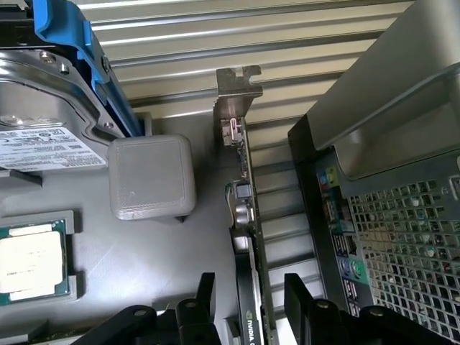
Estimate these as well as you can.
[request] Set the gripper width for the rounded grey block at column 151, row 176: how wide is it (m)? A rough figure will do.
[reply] 0.03 m
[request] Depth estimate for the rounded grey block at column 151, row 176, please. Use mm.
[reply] 96 mm
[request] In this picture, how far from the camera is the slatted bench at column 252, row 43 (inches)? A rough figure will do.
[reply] 11 in
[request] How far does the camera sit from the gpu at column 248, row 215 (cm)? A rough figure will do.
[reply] 16 cm
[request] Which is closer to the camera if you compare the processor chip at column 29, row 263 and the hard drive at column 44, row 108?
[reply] The hard drive
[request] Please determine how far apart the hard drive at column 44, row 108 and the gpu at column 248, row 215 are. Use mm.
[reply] 110 mm
